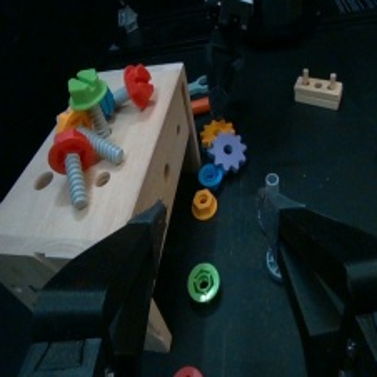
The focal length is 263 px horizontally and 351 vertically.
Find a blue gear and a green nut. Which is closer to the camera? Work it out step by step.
Blue gear: pixel (210, 172), depth ≈ 37.4 cm
Green nut: pixel (202, 286), depth ≈ 27.9 cm
Depths: 27.9 < 37.4
Answer: green nut
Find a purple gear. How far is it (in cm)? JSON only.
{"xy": [226, 152], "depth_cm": 39.7}
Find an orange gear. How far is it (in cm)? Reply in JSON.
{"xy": [210, 129], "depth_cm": 41.6}
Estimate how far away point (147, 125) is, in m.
0.25
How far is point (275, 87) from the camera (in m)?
0.48
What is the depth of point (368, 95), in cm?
42.9
